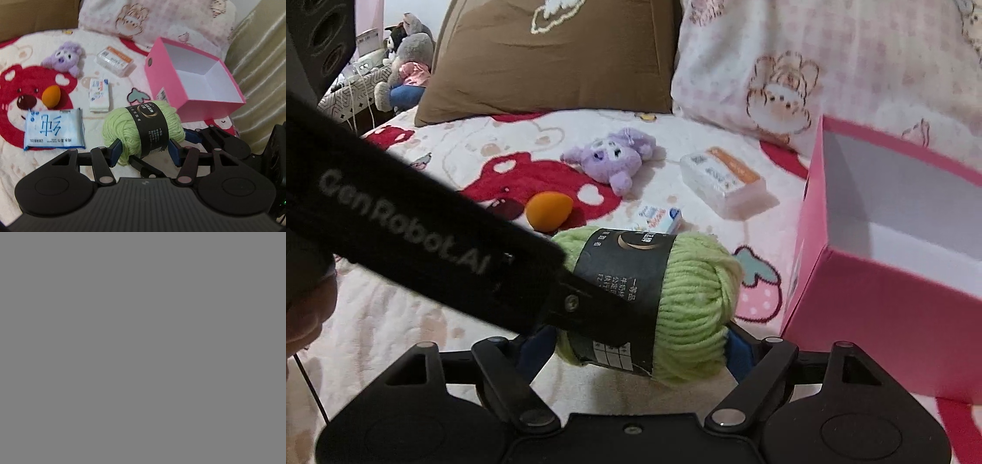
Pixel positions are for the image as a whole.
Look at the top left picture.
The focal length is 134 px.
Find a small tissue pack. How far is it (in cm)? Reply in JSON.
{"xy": [99, 95], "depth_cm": 27.1}
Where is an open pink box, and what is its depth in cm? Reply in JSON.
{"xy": [197, 85], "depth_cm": 45.2}
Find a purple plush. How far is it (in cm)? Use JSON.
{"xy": [64, 57], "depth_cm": 25.7}
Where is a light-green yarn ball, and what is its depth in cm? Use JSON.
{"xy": [143, 128], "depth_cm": 14.8}
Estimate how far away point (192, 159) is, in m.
0.080
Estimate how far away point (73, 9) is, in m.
0.299
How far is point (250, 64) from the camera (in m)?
0.600
